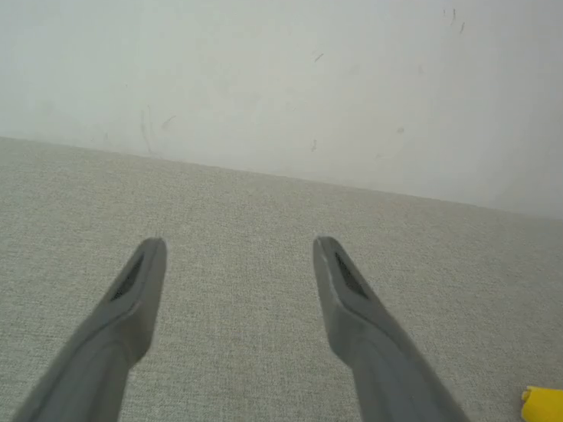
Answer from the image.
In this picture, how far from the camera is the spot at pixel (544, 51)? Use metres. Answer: 0.54 m
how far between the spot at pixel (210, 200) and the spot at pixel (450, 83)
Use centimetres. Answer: 41 cm
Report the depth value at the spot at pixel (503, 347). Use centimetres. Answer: 27 cm
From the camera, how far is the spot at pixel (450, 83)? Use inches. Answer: 22 in
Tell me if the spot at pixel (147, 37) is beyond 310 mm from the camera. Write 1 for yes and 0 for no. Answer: 1
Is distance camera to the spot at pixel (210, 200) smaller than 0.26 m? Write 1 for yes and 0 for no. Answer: 0
